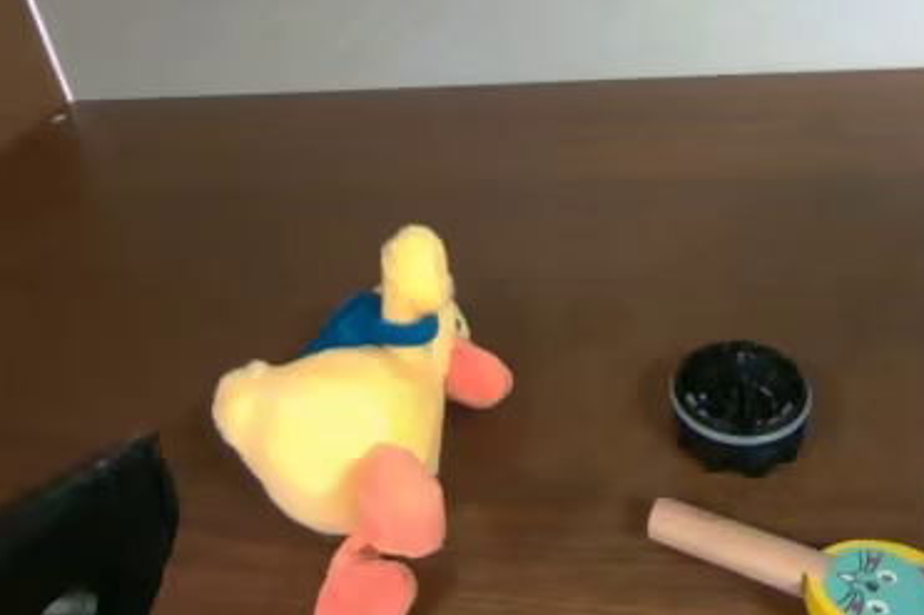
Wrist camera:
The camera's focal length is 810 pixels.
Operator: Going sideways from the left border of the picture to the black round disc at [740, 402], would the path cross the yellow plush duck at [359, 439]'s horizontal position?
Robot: yes
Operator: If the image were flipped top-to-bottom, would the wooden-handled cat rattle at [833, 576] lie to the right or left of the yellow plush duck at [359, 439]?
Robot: right
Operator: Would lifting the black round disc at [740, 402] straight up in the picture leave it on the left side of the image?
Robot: no
